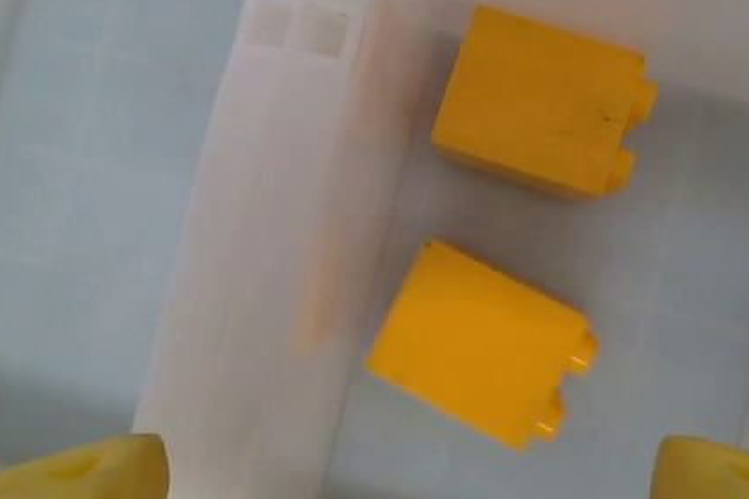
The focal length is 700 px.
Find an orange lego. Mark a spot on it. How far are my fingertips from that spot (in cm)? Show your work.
Where the fingertips would meet: pixel (412, 470), depth ≈ 9.3 cm
Orange lego: pixel (542, 100), depth ≈ 14.7 cm
Forward = object depth − fingertip depth = 14.7 − 9.3 = 5.4 cm
Right of the fingertips ≈ 2.8 cm
Down from the fingertips ≈ -5.8 cm
Straight-line distance = √(forward² + right² + down²) = √(5.4² + 2.8² + (-5.8)²) = 8.4 cm
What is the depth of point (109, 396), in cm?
19.1
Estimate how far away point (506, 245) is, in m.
0.179
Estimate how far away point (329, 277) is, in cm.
12.7
